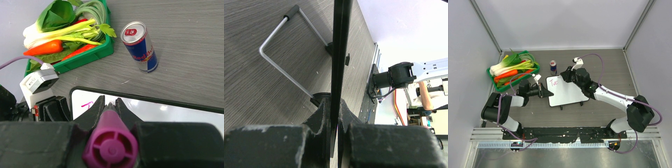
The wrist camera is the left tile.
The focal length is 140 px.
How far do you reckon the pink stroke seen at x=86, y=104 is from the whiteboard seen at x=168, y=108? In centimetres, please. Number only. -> 12.7
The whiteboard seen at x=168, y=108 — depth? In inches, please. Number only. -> 6.9
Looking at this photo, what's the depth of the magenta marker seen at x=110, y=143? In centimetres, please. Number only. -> 4.8
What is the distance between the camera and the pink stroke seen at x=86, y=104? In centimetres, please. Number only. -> 23.0
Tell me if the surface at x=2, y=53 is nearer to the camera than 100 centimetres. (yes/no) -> Yes
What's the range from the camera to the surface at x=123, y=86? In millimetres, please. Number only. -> 380
